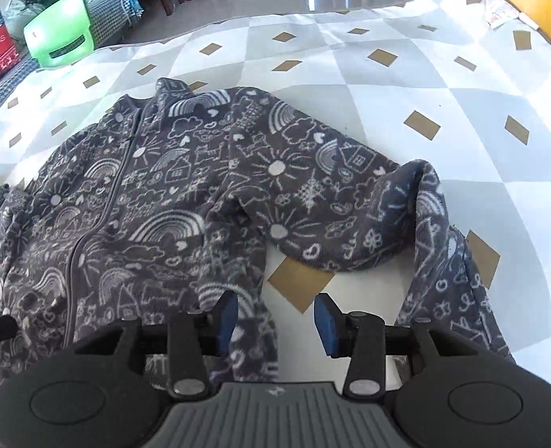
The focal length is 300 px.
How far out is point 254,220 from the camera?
25.6 centimetres

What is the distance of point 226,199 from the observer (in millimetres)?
256

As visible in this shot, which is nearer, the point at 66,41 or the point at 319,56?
the point at 319,56

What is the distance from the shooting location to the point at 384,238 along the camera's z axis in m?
0.218

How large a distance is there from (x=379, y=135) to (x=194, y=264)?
250 millimetres

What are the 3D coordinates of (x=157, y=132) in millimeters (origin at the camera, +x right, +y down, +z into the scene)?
(-161, -125, 372)

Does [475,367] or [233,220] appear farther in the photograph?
[233,220]

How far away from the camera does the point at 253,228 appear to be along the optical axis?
0.848 feet

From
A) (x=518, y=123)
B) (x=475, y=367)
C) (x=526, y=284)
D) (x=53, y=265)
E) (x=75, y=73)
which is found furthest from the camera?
(x=75, y=73)

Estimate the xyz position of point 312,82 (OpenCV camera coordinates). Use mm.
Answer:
(55, -211, 408)

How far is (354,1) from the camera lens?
1552mm

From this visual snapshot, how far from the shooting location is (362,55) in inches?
17.63

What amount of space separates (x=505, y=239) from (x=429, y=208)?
15.2 centimetres

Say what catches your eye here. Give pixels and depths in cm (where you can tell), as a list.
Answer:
- green plastic stool [59,35]: 67.7 cm
- yellow chair [541,3]

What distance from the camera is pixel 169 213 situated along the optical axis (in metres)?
0.288

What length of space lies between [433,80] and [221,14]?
1.715m

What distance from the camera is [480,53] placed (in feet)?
1.398

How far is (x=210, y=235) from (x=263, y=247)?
46mm
